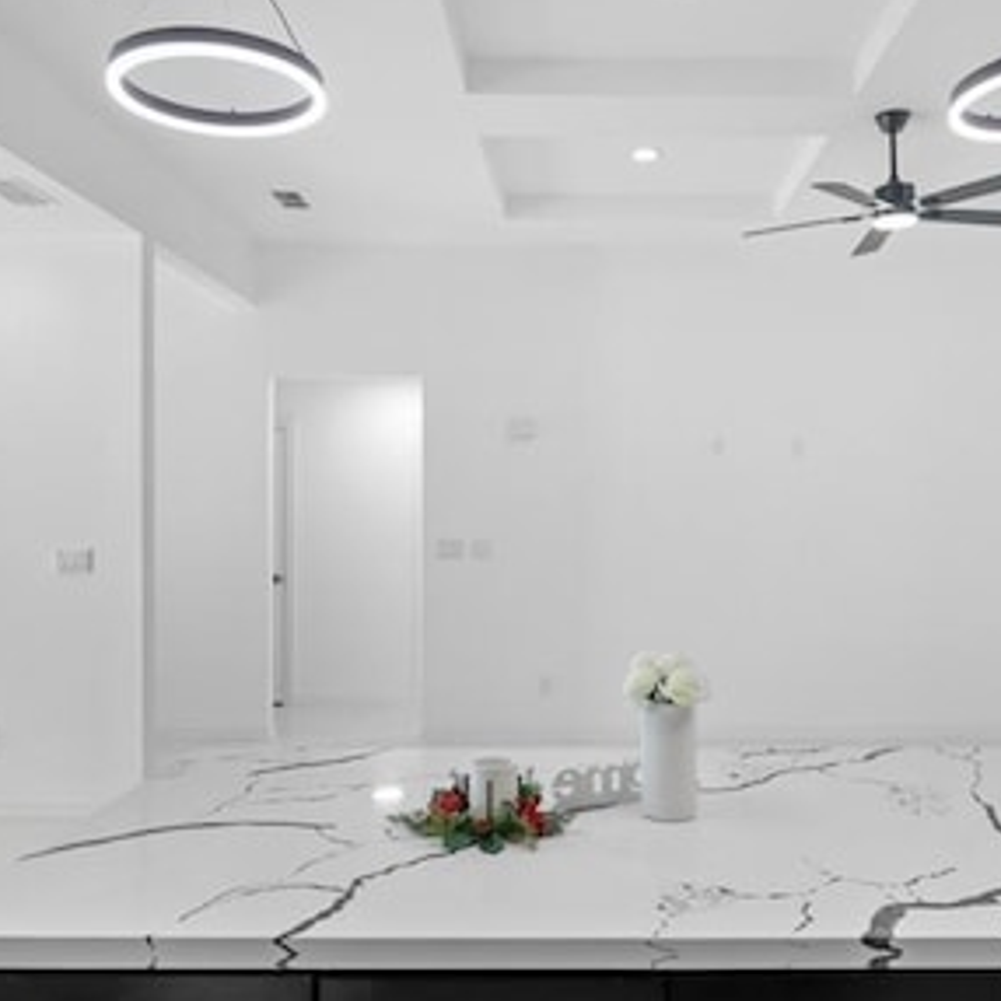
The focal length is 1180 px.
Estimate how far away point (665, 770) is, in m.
1.960
